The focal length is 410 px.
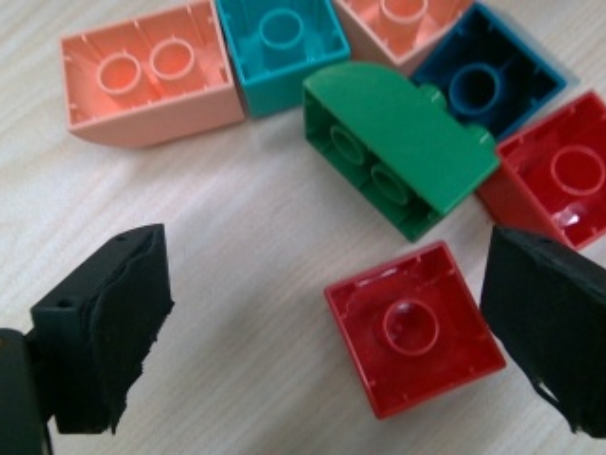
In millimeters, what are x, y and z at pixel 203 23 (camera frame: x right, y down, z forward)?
(-30, -61, 121)

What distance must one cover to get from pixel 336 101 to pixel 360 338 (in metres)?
0.063

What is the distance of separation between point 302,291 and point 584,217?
7.6 cm

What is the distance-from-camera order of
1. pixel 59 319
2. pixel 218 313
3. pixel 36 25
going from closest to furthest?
pixel 59 319
pixel 218 313
pixel 36 25

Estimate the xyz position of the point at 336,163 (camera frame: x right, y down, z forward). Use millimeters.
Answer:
(10, -20, 127)

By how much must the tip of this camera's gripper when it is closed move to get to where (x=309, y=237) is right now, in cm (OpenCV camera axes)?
(-0.4, -0.4, 1.2)

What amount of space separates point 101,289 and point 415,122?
3.03 inches

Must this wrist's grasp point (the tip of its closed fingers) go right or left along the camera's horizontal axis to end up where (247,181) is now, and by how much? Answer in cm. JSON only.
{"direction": "left", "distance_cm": 2.4}

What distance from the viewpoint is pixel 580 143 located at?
0.364ft

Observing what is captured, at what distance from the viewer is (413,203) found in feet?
0.390

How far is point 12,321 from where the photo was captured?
12.3 centimetres

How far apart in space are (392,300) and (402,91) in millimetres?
55

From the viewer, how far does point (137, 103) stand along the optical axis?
119 millimetres

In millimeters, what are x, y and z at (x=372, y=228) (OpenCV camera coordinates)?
(21, 0, 125)

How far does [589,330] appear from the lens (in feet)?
0.207

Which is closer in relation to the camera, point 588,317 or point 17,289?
point 588,317

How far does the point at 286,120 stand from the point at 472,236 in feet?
0.223

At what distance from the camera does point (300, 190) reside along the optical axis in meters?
0.129

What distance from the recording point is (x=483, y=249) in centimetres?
12.3

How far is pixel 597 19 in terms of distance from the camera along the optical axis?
0.139m

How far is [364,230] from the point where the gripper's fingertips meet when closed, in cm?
1.8

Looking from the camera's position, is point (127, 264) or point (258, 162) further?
point (258, 162)

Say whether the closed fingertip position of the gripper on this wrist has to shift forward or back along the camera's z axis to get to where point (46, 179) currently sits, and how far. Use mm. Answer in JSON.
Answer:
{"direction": "forward", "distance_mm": 20}

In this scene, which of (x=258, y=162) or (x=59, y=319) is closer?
(x=59, y=319)

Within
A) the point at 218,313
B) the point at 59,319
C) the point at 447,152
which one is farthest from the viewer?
the point at 218,313

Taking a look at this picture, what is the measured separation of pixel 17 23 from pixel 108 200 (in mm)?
82

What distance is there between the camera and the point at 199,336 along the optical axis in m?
0.120
